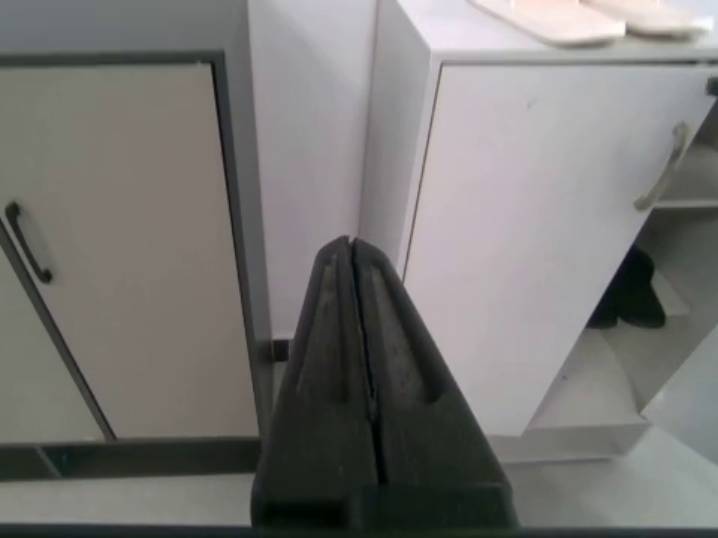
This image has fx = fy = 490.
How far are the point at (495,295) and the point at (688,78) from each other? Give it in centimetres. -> Approx. 27.9 cm.
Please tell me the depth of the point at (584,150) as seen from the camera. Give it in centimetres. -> Approx. 49.3 cm.
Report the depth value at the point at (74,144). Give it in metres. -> Approx. 0.416 m.
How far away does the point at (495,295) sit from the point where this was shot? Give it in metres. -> Approx. 0.611 m.
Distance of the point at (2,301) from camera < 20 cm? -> No.
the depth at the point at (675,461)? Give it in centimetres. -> Approx. 98.2 cm.
